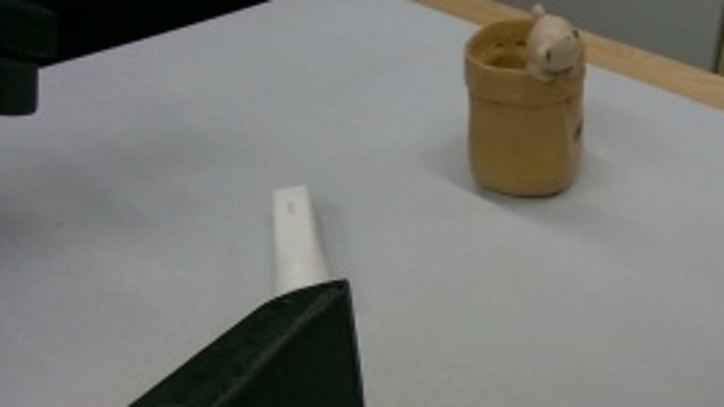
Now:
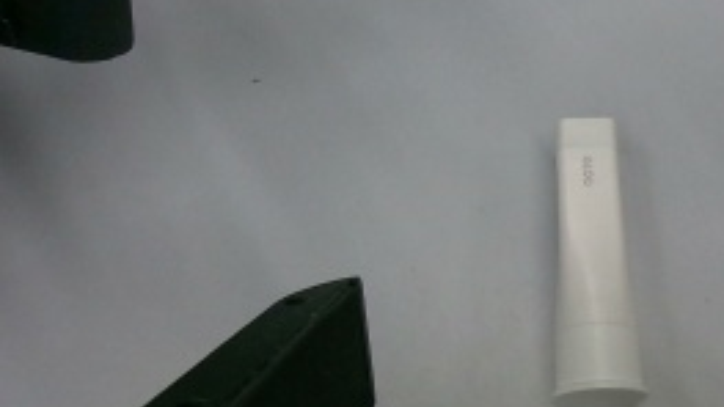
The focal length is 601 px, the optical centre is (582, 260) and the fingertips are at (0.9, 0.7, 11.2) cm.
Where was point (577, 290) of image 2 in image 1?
[286, 273]
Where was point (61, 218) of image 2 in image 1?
out of view
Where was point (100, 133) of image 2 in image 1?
out of view
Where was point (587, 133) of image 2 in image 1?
[290, 194]
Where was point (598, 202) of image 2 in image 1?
[298, 221]
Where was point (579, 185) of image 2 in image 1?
[285, 215]
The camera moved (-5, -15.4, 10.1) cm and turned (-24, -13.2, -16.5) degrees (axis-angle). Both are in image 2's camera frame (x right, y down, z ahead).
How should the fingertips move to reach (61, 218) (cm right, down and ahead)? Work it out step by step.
Same point in image 1: out of view, so can't triangulate
Estimated depth ≈ 19.6 cm
Right of the camera ≈ -17.2 cm
Down from the camera ≈ -1.4 cm
From the fingertips = (right, down, depth) − fingertips = (-17.2, -1.4, 19.6) − (0.9, 0.7, 11.2) = (-18.1, -2.1, 8.4) cm
Between the fingers? no
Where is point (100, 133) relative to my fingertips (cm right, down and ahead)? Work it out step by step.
Same point in image 1: out of view, so can't triangulate
Estimated depth ≈ 20.9 cm
Right of the camera ≈ -17.0 cm
Down from the camera ≈ -4.5 cm
From the fingertips = (right, down, depth) − fingertips = (-17.0, -4.5, 20.9) − (0.9, 0.7, 11.2) = (-17.9, -5.2, 9.7) cm
Between the fingers? no
